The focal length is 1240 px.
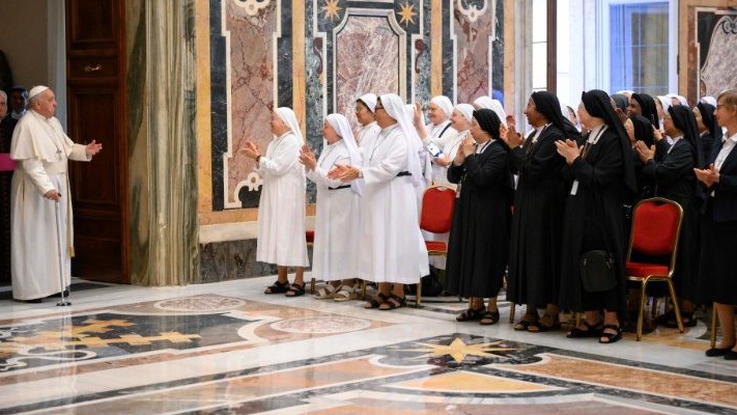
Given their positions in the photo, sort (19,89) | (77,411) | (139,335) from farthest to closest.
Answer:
1. (19,89)
2. (139,335)
3. (77,411)

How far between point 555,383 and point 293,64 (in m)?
5.78

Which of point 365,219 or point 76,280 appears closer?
point 365,219

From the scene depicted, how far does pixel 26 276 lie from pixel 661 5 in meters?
9.62

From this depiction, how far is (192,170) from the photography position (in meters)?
11.1

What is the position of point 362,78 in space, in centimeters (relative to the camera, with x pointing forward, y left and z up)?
(1243, 6, 129)

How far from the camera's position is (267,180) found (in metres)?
10.6

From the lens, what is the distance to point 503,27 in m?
13.7

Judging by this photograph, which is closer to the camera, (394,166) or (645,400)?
(645,400)

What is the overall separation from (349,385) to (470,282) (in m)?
2.27

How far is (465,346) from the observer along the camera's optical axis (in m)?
8.02

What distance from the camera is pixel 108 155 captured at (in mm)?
11303

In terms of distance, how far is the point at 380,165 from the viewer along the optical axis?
948 centimetres

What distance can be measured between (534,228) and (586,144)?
667mm

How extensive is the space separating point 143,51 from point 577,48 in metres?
7.61

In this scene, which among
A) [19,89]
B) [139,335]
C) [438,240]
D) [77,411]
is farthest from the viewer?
[19,89]

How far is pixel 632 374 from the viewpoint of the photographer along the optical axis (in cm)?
711

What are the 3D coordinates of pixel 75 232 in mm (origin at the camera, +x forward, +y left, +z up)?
(11702, 2770, -240)

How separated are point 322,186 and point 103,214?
2.36 meters

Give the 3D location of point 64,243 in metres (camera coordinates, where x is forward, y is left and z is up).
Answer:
(10.25, 2.51, -0.30)

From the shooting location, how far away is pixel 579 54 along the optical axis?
16765 millimetres

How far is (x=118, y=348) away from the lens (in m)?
8.04

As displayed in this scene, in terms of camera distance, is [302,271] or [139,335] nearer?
[139,335]
